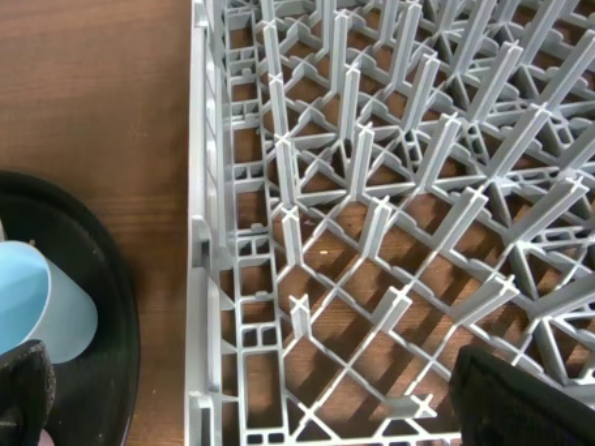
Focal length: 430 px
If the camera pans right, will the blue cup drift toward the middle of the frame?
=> no
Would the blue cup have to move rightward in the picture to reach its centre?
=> yes
